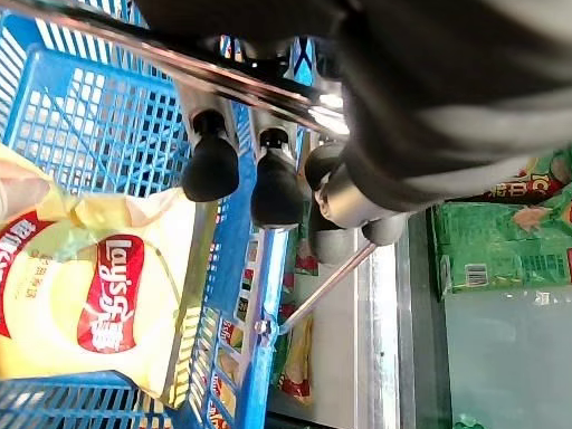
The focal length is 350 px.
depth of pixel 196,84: 10.1cm
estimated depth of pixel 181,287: 29.4cm
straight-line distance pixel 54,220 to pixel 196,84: 22.0cm
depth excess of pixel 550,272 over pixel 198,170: 50.0cm
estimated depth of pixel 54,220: 25.8cm
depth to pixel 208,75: 9.8cm
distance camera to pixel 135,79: 38.3cm
